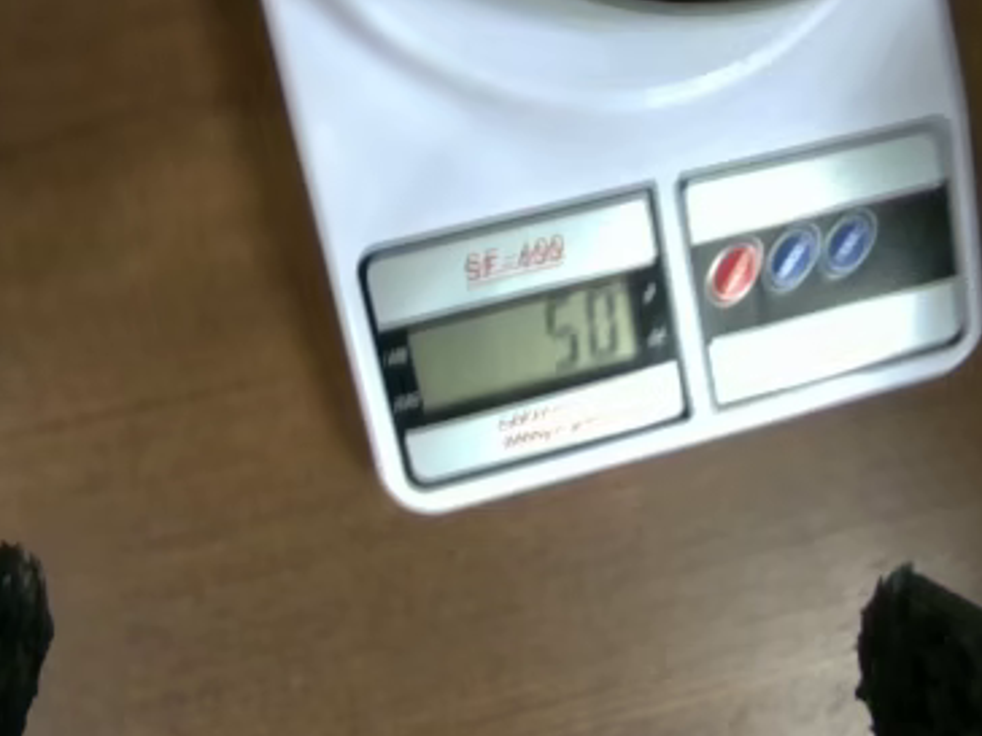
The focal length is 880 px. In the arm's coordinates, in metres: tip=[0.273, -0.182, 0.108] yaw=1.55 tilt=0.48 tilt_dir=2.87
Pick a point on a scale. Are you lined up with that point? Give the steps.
Scale: at (646, 219)
Spot straight below the gripper: (408, 454)
Offset right in the picture ≈ 0.053 m
Offset up in the picture ≈ 0.053 m
Picture right, in the arm's axes = (cos(yaw), sin(yaw)) = (cos(1.55), sin(1.55)) = (0.021, 1.000)
Picture up, in the arm's axes = (-sin(yaw), cos(yaw)) = (-1.000, 0.021)
Move = offset right · picture right + offset up · picture up = 0.053 · (0.021, 1.000) + 0.053 · (-1.000, 0.021) = (-0.052, 0.054) m
New position = tip + move = (0.273, -0.182) + (-0.052, 0.054) = (0.221, -0.128) m
Length of the move = √((-0.052)² + 0.054²) = 0.075 m
Lined up (within 0.02 m)? 0.075 ≥ 0.02, so no
